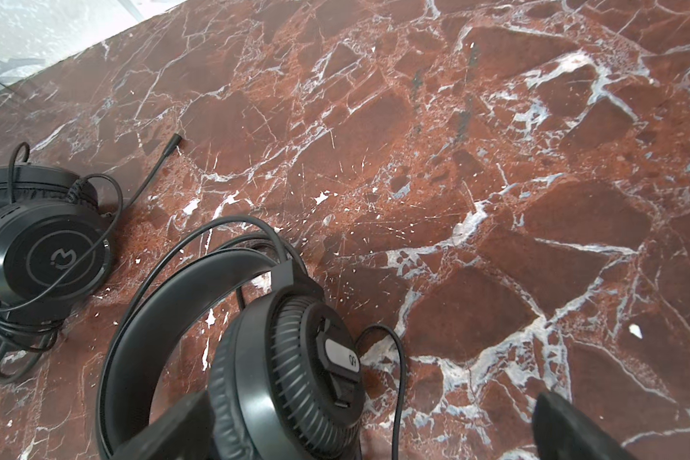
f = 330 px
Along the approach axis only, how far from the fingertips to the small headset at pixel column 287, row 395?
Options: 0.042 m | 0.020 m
0.042 m
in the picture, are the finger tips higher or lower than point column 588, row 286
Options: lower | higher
lower
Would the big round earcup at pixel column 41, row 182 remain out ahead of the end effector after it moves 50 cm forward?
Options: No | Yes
No
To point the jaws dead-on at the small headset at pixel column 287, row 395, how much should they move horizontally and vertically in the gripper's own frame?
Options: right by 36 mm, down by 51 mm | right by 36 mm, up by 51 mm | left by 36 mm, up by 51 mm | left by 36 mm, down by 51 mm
left by 36 mm, down by 51 mm
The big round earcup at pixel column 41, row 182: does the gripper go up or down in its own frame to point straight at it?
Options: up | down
down
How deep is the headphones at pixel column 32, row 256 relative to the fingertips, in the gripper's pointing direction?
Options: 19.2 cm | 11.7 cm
19.2 cm
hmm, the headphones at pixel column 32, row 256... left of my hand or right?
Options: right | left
left
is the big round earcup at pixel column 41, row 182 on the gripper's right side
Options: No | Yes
No
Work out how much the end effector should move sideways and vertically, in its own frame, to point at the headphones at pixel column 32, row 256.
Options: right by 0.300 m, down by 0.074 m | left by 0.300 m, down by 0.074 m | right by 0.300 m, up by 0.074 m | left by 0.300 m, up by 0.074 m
left by 0.300 m, down by 0.074 m
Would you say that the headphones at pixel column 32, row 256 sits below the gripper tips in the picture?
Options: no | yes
no
